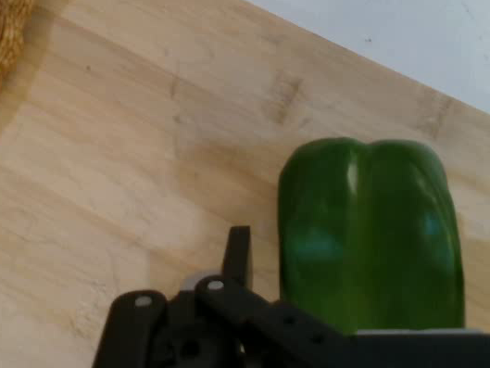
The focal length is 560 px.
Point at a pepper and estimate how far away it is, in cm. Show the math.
Position in the image: (370, 242)
Opposite edges: (280, 238), (457, 231)
Span in the image = √((457 - 280)² + (238 - 231)²) = 177 px
Real span ≈ 6.0 cm
Distance from the camera = focal length · real span / span in the image = 560 · 6.0 / 177 = 19.0 cm
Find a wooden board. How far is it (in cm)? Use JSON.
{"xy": [152, 113], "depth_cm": 25.4}
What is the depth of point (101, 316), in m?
0.24
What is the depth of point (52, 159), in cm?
25.5
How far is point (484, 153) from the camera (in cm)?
24.7
